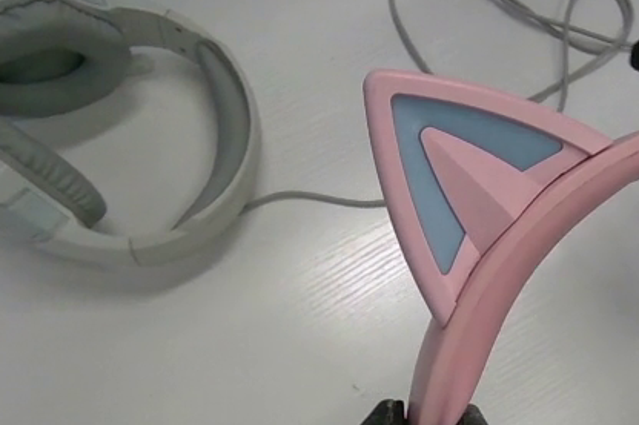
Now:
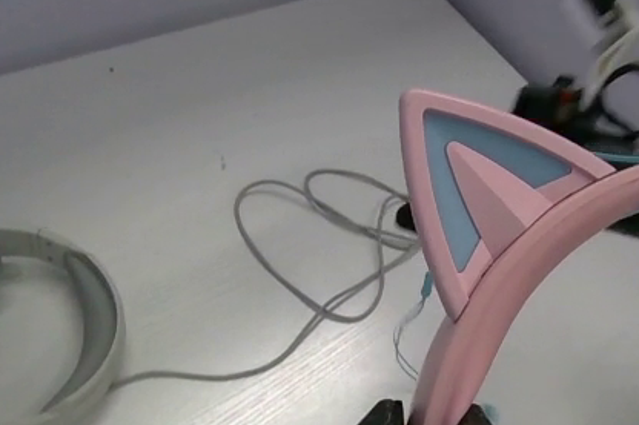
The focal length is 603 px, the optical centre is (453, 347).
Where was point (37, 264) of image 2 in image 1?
[170, 57]
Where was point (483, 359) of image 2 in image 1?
moved
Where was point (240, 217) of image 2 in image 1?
[395, 2]
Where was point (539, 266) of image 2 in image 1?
moved
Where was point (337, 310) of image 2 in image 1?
hidden
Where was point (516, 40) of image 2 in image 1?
out of view
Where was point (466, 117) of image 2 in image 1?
moved
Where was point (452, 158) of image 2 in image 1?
moved
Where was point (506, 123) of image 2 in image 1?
moved
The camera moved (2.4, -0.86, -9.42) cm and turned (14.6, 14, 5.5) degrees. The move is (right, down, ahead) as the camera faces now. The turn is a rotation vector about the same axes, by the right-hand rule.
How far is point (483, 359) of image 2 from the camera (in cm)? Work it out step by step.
Same point in image 1: it moved, so can't triangulate
Estimated depth ≈ 13.2 cm
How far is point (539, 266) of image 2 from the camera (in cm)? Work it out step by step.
Same point in image 1: it moved, so can't triangulate
Estimated depth ≈ 13.5 cm
